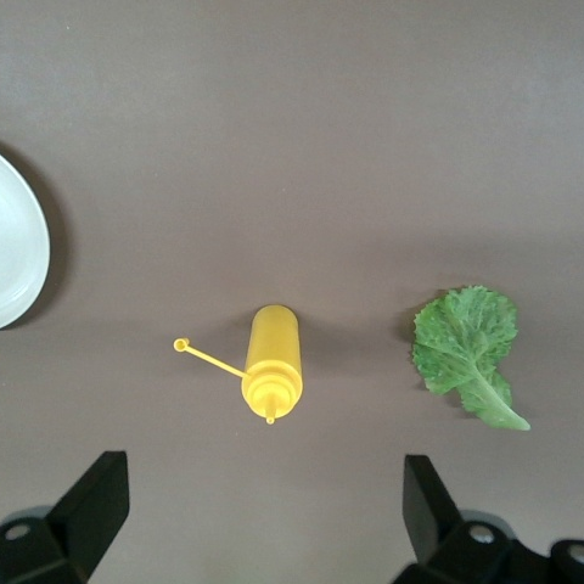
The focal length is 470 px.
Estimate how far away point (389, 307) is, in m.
0.492
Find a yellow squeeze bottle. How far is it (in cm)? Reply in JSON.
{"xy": [274, 371], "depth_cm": 35.5}
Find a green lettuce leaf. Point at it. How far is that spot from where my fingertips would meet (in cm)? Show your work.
Where the fingertips would meet: pixel (270, 465), depth ~ 16.4 cm
Green lettuce leaf: pixel (466, 346), depth ~ 48.2 cm
Forward = object depth - fingertip depth = 48.2 - 16.4 = 31.8 cm
Right of the fingertips ~ 18.0 cm
Down from the fingertips ~ -0.6 cm
Total distance = sqrt(forward**2 + right**2 + down**2) = sqrt(31.8**2 + 18.0**2 + (-0.6)**2) = 36.5 cm
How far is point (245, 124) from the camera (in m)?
0.435
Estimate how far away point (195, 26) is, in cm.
41.0
